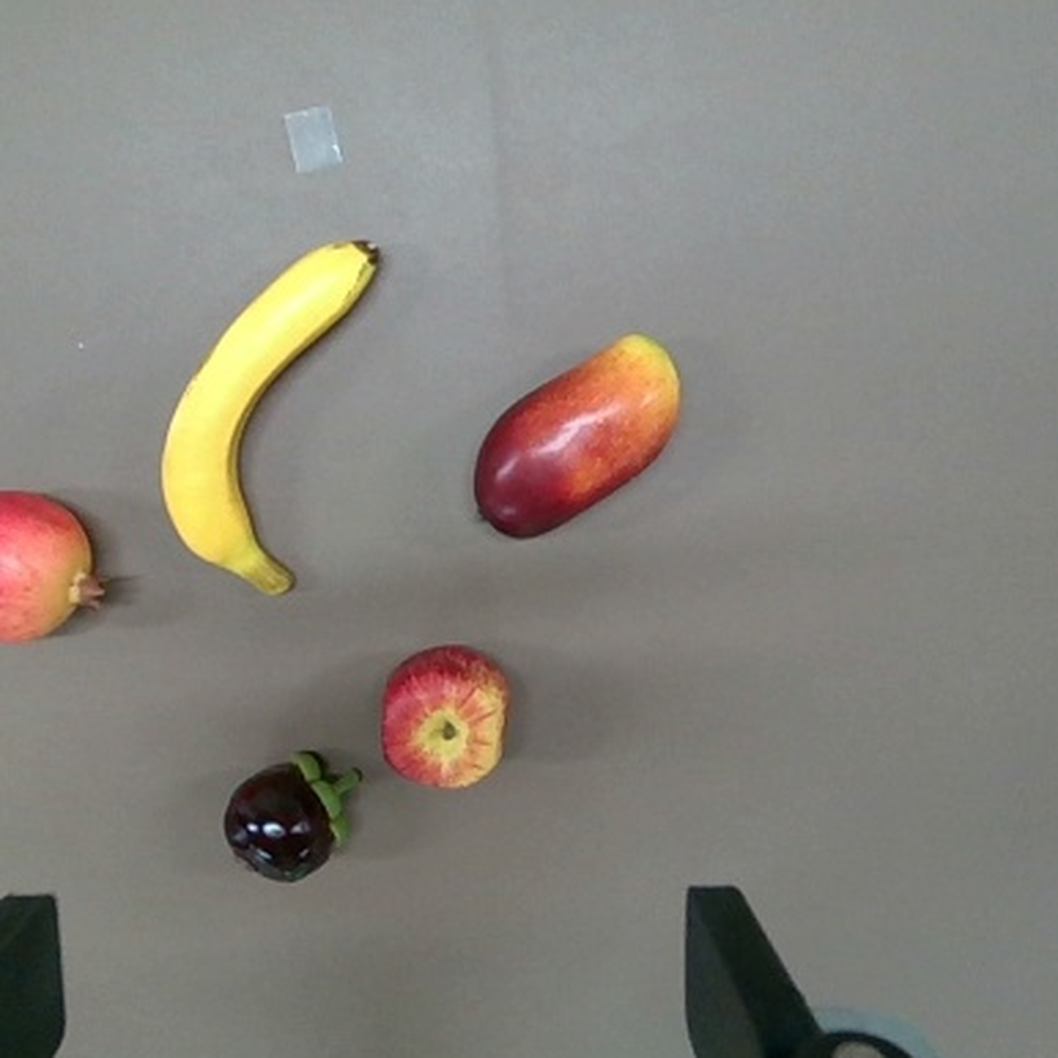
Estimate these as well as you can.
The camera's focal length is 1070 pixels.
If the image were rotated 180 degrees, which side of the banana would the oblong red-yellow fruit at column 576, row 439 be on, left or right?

left

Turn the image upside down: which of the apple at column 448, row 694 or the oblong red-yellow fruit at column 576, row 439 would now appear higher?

the apple

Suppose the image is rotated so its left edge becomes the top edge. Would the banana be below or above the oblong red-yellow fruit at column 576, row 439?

above

